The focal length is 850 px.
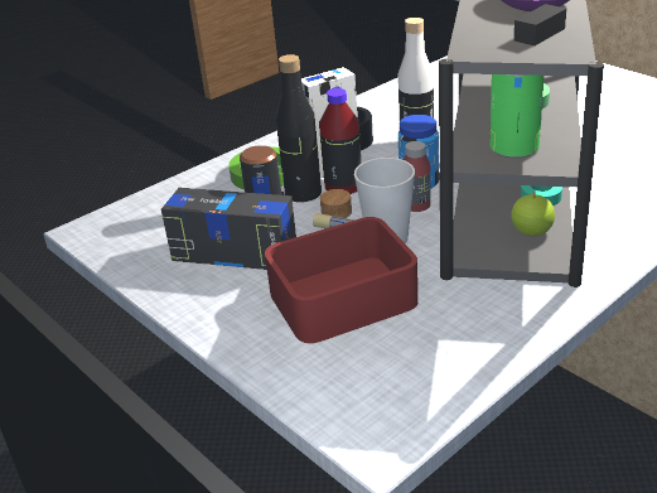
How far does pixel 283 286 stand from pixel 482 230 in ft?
1.08

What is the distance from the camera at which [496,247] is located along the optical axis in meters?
1.19

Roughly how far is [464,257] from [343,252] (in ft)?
0.56

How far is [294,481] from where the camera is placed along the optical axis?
201.5 cm

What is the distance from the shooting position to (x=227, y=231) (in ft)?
3.90

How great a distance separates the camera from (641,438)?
2020 millimetres

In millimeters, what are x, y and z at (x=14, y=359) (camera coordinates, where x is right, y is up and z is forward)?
(-402, -145, 1130)

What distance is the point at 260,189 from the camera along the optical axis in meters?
1.22

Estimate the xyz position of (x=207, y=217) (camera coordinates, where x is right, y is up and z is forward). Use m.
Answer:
(-0.166, 0.041, 1.185)

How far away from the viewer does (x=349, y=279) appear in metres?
1.17

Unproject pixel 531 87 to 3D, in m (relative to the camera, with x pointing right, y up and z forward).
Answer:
(0.251, 0.197, 1.030)

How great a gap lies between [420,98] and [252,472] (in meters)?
1.07

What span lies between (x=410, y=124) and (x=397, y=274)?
0.34 meters

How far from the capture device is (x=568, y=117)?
1174 millimetres

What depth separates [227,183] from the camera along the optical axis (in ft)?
4.68

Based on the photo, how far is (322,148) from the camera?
1.34 meters
